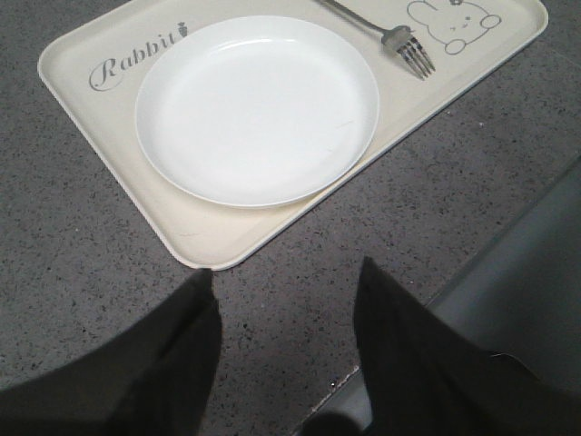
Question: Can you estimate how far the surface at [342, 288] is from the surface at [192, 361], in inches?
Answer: Roughly 7.9 inches.

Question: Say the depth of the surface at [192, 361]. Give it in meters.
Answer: Roughly 0.093 meters.

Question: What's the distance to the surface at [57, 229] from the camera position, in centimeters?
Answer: Roughly 31.4 centimeters.

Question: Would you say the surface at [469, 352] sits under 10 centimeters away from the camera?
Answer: Yes.

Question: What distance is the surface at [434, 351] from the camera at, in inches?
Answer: Roughly 3.1 inches.

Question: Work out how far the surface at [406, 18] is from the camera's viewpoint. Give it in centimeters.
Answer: Roughly 40.1 centimeters.

